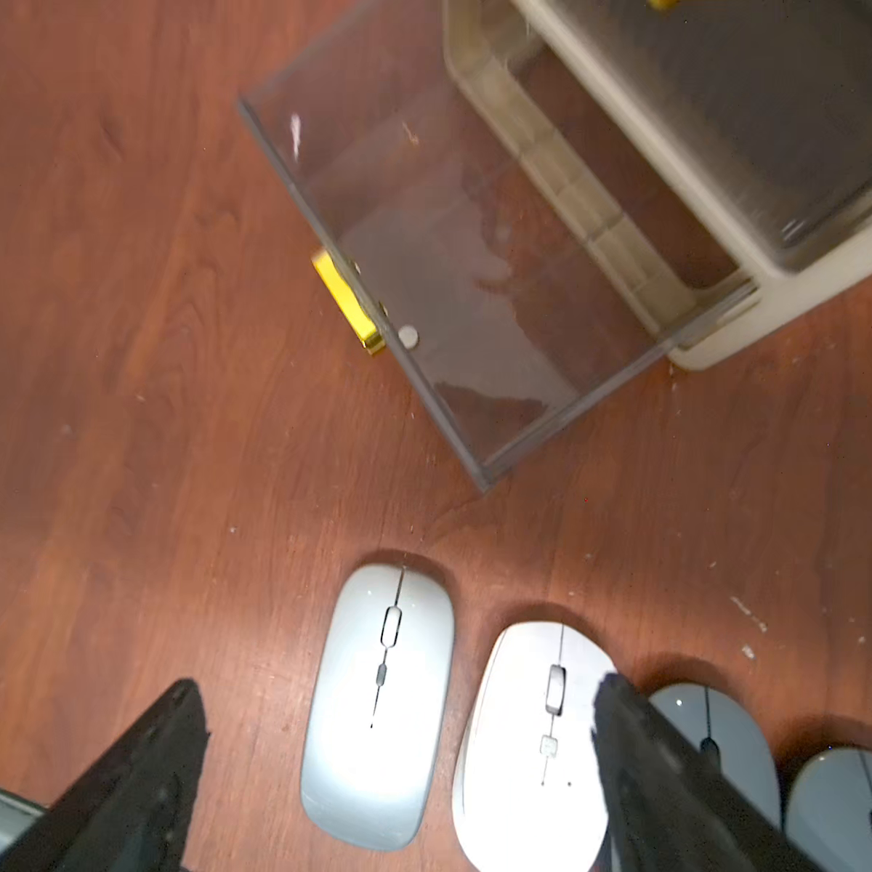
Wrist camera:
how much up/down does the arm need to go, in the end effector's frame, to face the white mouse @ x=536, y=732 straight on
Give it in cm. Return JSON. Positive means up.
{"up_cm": -10.8}
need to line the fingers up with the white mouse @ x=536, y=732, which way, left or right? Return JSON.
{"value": "right"}
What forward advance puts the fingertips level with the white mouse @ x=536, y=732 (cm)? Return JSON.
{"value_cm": 6.8}
